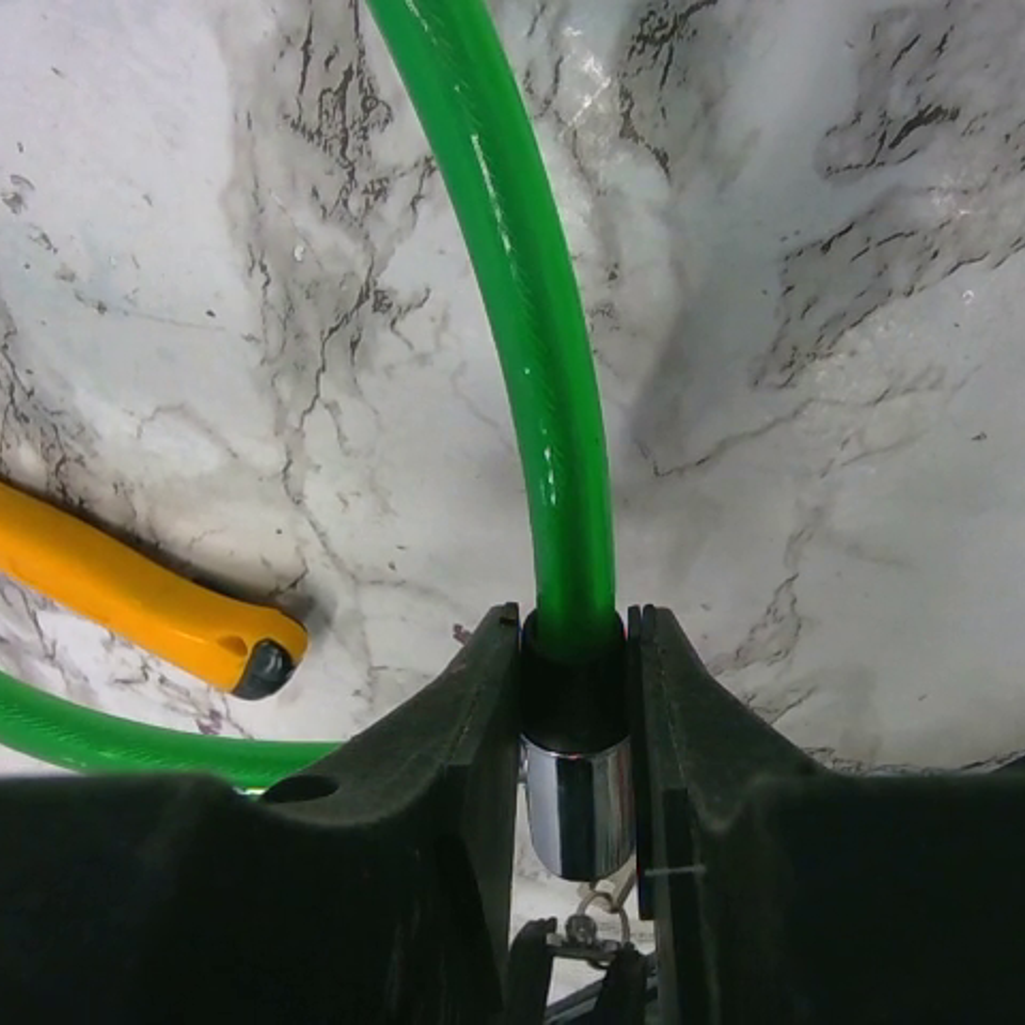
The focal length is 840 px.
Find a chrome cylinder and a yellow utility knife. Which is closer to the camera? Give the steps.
Chrome cylinder: pixel (579, 795), depth ≈ 14.3 cm
Yellow utility knife: pixel (238, 645), depth ≈ 23.0 cm
Depths: 14.3 < 23.0
Closer: chrome cylinder
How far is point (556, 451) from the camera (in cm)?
11.2
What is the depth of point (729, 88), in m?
0.125
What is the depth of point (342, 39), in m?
0.133
